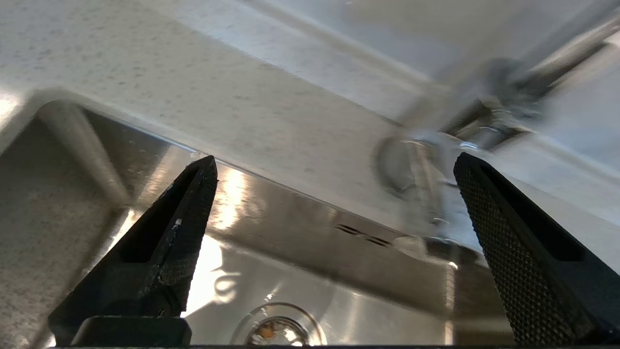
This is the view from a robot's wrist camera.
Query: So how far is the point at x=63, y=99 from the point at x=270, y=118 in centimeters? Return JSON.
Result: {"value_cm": 13.3}
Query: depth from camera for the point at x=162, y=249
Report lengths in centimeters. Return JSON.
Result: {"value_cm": 7.7}
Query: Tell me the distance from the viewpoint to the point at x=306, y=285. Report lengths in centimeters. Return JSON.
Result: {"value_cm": 43.0}
